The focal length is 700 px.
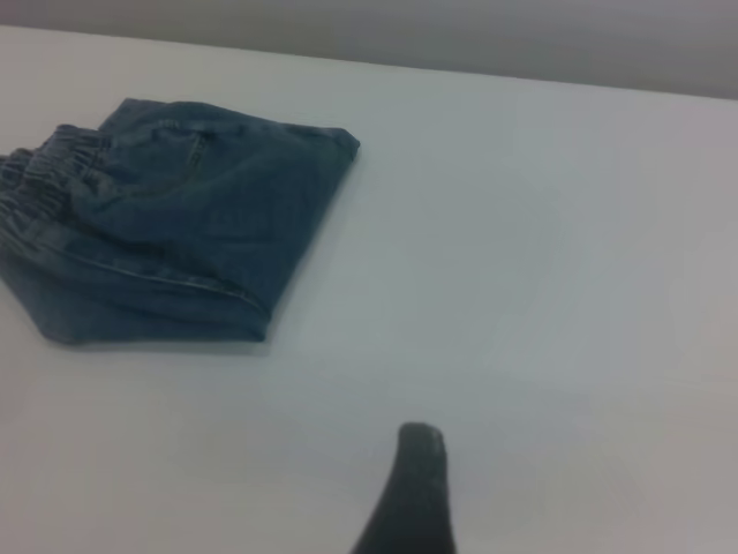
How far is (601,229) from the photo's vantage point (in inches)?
21.91

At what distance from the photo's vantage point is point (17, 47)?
2.451 feet

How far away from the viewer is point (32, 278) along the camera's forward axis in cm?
51.1

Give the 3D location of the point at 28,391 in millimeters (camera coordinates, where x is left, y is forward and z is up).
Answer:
(225, 474, -73)

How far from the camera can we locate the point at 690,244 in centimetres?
54.5

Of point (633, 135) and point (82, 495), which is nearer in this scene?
point (82, 495)

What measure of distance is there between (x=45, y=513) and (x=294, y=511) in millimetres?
149

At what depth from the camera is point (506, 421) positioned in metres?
0.453

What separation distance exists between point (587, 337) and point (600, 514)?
0.126 metres

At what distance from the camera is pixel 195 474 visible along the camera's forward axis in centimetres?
43.5

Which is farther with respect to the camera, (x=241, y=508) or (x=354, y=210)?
(x=354, y=210)

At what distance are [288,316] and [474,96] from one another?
30.6 centimetres

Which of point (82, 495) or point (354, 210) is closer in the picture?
point (82, 495)

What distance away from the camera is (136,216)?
1.726 ft

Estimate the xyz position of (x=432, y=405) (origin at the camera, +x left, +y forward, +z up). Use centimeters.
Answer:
(-4.6, 46.1, -8.1)

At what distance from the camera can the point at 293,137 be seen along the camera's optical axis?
60.8 cm

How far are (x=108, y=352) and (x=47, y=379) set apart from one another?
4.2cm
